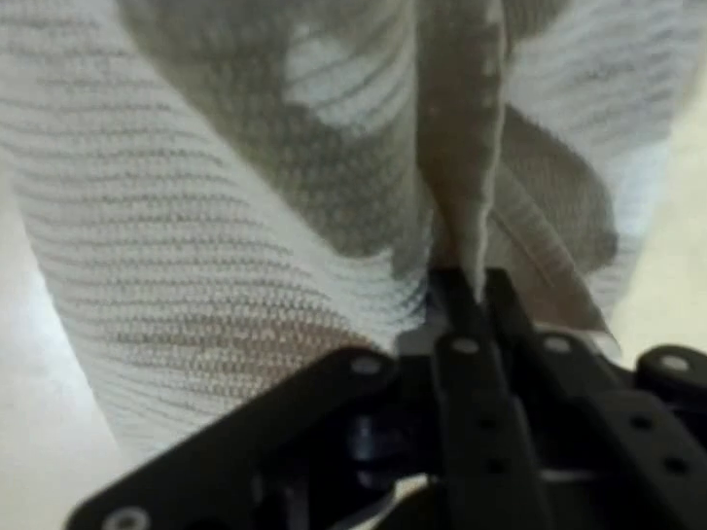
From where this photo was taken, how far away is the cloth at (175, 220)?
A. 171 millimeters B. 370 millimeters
A.
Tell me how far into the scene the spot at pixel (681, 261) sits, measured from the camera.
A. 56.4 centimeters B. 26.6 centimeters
B.
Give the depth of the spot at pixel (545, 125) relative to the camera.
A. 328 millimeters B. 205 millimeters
B.
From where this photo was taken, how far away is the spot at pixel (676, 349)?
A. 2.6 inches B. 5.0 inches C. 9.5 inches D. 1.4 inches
B.
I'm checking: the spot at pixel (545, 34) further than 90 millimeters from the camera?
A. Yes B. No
A.
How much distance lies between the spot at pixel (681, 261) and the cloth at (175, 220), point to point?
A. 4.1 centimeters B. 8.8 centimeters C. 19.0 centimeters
C.
